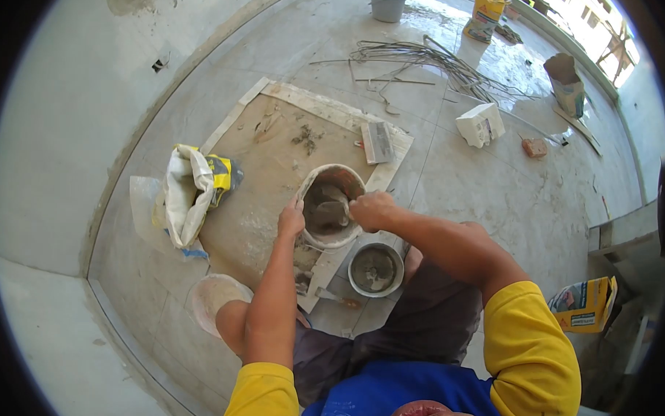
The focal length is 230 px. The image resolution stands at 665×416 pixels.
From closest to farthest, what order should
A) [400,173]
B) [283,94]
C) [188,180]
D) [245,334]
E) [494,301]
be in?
1. [494,301]
2. [245,334]
3. [188,180]
4. [400,173]
5. [283,94]

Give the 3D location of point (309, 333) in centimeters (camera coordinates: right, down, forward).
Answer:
(-5.1, 27.6, 44.0)

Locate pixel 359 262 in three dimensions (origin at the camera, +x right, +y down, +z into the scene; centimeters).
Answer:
(9.7, 19.4, 78.6)

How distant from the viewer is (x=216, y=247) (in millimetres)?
809

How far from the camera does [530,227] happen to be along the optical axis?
0.750 metres

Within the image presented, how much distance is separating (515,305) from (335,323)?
675 millimetres

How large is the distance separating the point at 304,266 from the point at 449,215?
0.599m

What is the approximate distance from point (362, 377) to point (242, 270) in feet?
2.047

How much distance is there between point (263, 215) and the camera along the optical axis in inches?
32.79

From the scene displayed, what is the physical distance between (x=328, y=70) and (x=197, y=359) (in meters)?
1.619

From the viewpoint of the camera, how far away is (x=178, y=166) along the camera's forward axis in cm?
63.2

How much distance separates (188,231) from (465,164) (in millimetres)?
1096

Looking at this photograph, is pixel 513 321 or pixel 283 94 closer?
pixel 513 321

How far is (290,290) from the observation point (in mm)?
380

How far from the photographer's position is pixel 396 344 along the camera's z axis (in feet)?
1.293

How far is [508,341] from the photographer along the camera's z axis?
0.156m

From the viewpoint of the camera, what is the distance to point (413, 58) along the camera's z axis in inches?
42.32

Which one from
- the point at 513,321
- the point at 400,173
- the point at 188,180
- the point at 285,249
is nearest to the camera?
the point at 513,321

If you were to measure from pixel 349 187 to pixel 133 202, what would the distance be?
872mm

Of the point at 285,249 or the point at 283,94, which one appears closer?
the point at 285,249

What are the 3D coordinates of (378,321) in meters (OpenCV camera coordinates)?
(0.167, 0.411, 0.727)

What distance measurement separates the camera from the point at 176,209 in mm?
577
